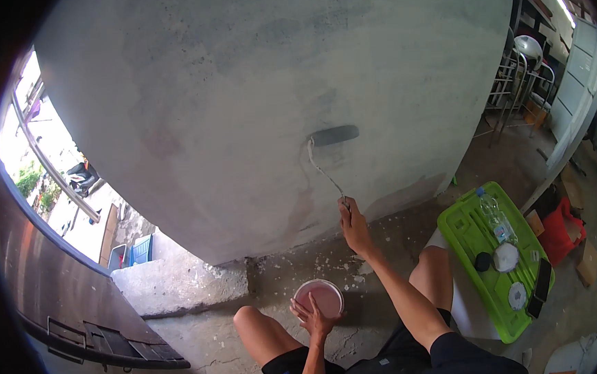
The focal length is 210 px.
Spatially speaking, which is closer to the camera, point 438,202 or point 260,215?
point 260,215

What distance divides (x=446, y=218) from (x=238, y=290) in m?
0.833

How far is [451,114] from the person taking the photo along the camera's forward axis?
0.527 metres

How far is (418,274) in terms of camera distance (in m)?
0.488

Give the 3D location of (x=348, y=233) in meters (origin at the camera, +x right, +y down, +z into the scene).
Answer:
(0.118, 0.110, 0.482)

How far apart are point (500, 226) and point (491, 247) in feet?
0.246

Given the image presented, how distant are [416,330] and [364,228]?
10.95 inches

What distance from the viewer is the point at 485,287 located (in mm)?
370

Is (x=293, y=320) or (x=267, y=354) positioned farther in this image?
(x=293, y=320)

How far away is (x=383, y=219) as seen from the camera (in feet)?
3.063

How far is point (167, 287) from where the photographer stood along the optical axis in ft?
2.769

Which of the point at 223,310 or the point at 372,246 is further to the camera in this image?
the point at 223,310

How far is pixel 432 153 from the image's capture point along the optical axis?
26.20 inches

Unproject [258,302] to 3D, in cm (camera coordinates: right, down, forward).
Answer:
(-18.5, 49.2, 80.5)

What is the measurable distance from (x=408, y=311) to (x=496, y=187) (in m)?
0.633

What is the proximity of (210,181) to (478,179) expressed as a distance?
4.712 ft

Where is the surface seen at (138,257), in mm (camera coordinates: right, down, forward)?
(-1249, 516, 1222)

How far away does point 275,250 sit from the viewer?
91.7 cm

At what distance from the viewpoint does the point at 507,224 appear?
0.429 meters

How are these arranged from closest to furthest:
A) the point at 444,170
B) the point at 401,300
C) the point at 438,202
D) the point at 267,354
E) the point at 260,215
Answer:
the point at 401,300 < the point at 267,354 < the point at 260,215 < the point at 444,170 < the point at 438,202

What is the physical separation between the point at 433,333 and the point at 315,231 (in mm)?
622

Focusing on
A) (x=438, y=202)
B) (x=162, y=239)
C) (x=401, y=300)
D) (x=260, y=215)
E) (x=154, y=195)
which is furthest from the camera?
(x=162, y=239)

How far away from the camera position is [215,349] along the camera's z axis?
0.683 metres
